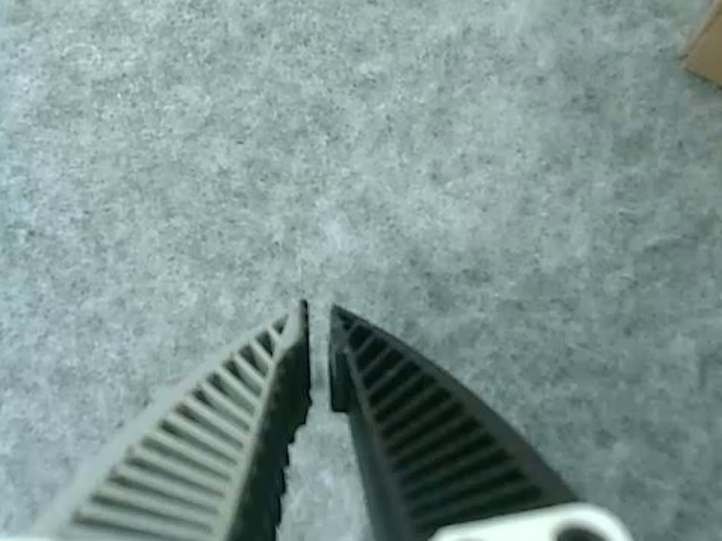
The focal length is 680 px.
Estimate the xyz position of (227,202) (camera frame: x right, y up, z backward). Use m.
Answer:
(-0.034, 0.018, -0.176)

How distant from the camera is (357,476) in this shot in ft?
0.526

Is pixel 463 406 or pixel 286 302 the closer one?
pixel 463 406

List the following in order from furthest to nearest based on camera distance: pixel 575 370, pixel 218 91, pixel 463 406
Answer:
pixel 218 91 > pixel 575 370 > pixel 463 406

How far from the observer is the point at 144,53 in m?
0.187

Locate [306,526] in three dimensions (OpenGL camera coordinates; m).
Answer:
(-0.012, -0.058, -0.160)

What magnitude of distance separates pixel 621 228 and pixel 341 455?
8.6 centimetres

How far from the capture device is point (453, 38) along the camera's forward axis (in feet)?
0.586

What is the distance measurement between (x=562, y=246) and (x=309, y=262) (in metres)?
0.062

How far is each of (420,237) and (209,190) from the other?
0.056 metres

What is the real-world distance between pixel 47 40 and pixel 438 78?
10.9 centimetres

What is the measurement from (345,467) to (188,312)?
5.4cm

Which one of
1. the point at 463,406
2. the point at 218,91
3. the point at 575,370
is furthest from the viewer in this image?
the point at 218,91

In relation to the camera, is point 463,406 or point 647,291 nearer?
point 463,406

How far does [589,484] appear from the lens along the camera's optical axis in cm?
15.5

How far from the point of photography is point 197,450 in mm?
92

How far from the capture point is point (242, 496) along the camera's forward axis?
0.085 metres

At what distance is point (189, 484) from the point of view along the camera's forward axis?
0.087 meters

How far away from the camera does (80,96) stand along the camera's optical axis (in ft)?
0.612

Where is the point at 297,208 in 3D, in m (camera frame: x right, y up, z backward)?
(-0.016, 0.016, -0.174)

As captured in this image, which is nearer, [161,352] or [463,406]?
[463,406]

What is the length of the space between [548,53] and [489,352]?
7.9 cm

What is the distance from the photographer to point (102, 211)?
7.07 inches
